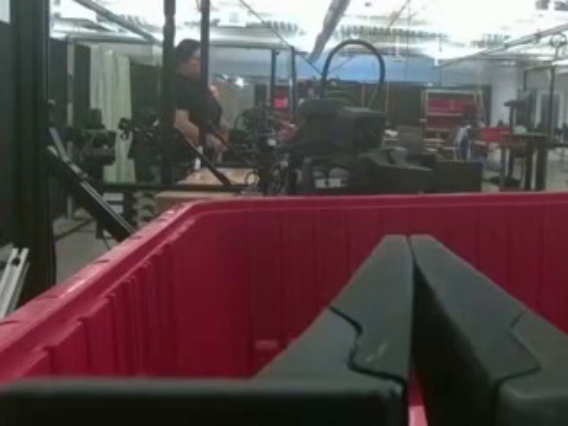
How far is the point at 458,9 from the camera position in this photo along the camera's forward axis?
5.310 metres

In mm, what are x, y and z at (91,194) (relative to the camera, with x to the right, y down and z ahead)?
(-241, -25, 767)

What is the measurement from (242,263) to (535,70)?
18.536ft

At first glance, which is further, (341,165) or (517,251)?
(341,165)

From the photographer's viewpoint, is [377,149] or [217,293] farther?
[377,149]

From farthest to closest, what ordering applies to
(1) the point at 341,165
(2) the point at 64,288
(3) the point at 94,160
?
(3) the point at 94,160
(1) the point at 341,165
(2) the point at 64,288

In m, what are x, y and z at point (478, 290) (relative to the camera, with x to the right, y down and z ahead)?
(0.028, 0.011, 0.080)

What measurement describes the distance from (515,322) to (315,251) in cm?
49.4

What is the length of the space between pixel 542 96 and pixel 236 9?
10.101 feet

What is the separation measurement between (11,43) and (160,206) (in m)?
1.303

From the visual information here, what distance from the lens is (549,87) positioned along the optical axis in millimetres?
5403

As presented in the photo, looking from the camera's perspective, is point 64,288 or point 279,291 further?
point 279,291

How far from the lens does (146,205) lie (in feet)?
7.035

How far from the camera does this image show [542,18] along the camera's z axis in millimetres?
5270

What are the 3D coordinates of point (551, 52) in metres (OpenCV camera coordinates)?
(2.640, -1.586, 5.375)

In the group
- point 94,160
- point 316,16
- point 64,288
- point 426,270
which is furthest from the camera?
point 316,16

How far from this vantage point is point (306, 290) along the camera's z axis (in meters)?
0.570

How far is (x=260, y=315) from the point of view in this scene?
1.884 feet

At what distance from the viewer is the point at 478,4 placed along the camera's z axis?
5286 millimetres

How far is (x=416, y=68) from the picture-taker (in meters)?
5.488

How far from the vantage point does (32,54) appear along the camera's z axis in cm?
73.4

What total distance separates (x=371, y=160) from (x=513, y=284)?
201 mm

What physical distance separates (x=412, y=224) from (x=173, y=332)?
10.07 inches
